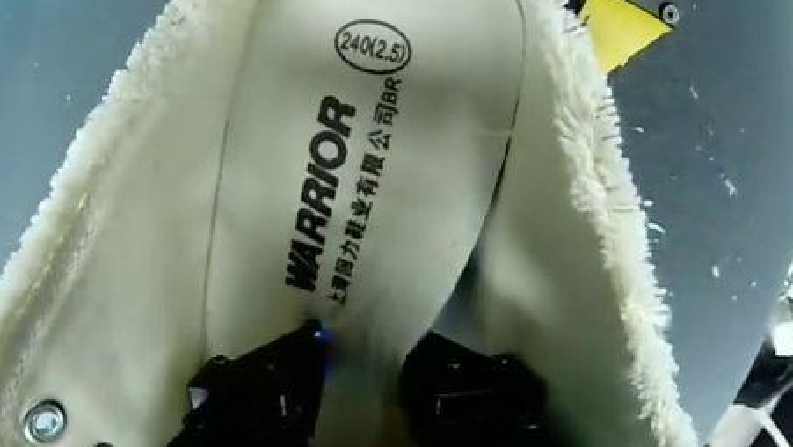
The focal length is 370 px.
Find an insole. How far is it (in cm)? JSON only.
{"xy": [371, 113], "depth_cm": 8.2}
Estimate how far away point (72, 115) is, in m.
0.13
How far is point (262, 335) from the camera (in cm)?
9.8
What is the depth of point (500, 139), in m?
0.08
